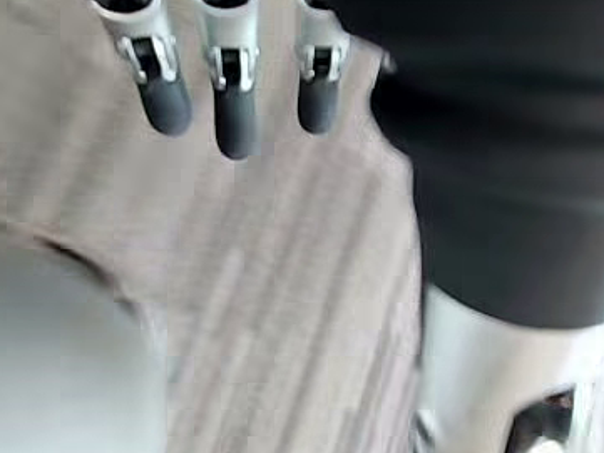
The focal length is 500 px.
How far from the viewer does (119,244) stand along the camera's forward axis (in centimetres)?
61.0

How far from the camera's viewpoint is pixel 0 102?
1.793ft

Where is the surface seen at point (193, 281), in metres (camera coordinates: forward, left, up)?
(0.661, 0.143, -0.072)

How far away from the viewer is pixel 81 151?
0.589 meters

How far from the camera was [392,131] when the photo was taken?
62 mm

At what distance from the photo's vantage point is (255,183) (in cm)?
71.3

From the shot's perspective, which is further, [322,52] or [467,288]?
[322,52]

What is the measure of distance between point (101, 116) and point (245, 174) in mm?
200

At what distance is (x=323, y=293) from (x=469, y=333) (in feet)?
2.343

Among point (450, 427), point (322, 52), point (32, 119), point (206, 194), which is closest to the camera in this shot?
point (450, 427)

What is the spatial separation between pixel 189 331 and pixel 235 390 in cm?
11.0

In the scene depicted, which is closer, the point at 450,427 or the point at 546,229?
the point at 546,229

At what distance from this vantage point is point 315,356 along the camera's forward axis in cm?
76.6

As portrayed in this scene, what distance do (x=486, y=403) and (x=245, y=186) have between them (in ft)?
2.121

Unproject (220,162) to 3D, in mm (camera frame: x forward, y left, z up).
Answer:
(684, 111, 86)

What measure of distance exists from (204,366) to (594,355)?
0.647 meters

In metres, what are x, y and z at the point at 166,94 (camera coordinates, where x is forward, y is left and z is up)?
(0.174, 0.047, 0.046)

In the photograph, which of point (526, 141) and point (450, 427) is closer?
point (526, 141)

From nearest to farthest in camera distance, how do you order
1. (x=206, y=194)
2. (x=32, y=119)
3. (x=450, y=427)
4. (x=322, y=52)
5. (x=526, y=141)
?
(x=526, y=141)
(x=450, y=427)
(x=322, y=52)
(x=32, y=119)
(x=206, y=194)

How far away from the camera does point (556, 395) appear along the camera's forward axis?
0.070 metres

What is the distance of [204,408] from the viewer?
0.667m

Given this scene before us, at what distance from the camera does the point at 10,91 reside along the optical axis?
21.73 inches

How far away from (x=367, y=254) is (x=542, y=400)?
75.6cm
